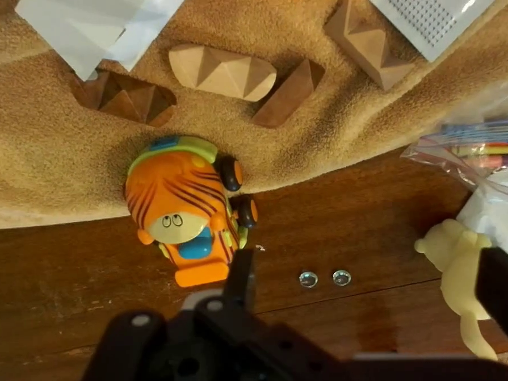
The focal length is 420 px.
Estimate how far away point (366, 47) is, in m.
0.276
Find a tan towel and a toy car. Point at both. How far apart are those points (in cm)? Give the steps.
Tan towel: pixel (28, 155), depth ≈ 34.4 cm
Toy car: pixel (187, 220), depth ≈ 31.3 cm
Difference across the image ≈ 14.9 cm
Depth difference = 34.4 − 31.3 = 3.1 cm
Straight-line distance = √(difference across the image² + depth difference²) = √(14.9² + 3.1²) = 15.2 cm
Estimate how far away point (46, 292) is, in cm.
44.8
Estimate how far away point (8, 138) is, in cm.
33.4
